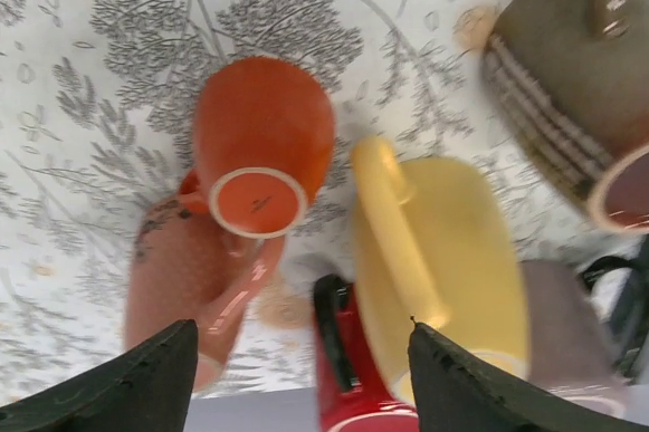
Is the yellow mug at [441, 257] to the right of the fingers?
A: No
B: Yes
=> B: Yes
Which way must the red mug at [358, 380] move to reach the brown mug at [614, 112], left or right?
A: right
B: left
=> A: right
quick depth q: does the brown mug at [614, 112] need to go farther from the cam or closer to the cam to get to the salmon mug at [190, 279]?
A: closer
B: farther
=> B: farther
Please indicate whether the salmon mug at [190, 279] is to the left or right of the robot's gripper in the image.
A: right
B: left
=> B: left
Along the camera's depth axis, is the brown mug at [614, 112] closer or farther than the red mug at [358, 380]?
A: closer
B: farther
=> A: closer
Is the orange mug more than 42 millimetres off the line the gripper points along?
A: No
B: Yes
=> A: No
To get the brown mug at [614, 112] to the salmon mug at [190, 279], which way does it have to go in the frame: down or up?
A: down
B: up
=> A: down
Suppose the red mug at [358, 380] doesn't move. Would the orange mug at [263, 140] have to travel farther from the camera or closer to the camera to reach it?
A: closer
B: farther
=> B: farther
